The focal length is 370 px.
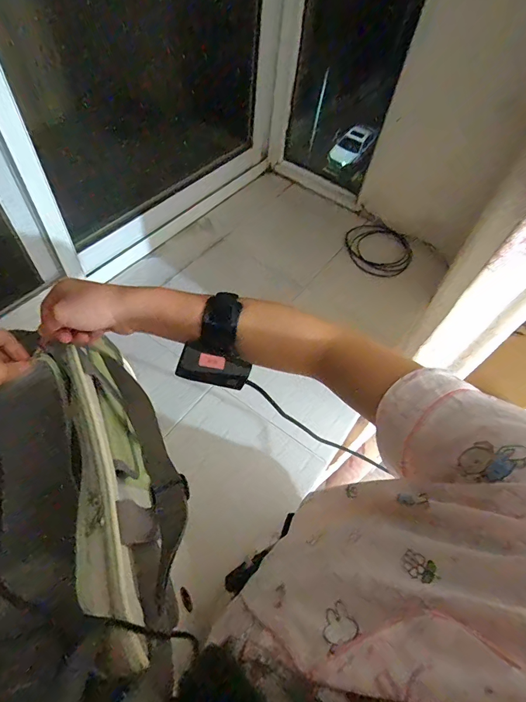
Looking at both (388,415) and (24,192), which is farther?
(24,192)

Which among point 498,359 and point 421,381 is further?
point 498,359

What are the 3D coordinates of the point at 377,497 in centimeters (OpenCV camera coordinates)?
(9.3, 11.8, 29.9)

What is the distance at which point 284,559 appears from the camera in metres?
0.365

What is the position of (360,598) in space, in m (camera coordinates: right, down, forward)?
(0.061, 0.154, 0.232)

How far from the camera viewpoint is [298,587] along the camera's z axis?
28.6cm

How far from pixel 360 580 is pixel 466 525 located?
7.6 centimetres

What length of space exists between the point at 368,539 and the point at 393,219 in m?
0.840

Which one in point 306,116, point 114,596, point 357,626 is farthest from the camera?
point 306,116

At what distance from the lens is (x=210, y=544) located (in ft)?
1.826

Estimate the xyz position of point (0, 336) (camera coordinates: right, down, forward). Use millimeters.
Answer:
(-270, -15, 382)

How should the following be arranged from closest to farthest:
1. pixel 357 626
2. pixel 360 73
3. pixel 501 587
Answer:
1. pixel 501 587
2. pixel 357 626
3. pixel 360 73

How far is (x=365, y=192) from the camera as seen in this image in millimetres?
947

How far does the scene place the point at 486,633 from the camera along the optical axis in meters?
0.174

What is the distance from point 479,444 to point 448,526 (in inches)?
2.24

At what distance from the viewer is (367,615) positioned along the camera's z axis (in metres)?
0.220

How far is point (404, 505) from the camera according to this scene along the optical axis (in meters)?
0.268

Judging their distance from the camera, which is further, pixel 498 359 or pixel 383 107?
pixel 498 359

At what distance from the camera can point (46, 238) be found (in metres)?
0.625

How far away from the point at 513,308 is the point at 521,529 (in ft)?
1.380

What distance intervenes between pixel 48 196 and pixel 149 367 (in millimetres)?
317

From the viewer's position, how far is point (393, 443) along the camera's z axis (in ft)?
1.003

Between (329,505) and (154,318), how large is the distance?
0.851ft
